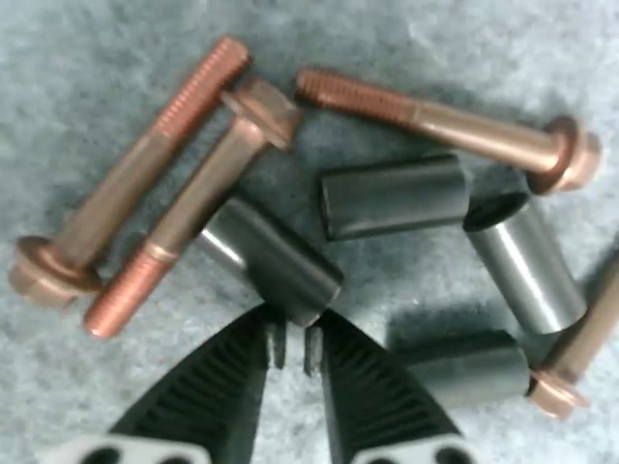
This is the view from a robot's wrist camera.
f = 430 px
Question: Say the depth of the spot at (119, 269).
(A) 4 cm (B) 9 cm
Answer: B

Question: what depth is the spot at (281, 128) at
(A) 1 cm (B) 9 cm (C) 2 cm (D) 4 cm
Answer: B

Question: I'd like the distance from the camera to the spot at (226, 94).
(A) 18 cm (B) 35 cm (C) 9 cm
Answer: C

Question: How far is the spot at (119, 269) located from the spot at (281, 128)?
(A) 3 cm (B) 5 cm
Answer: B

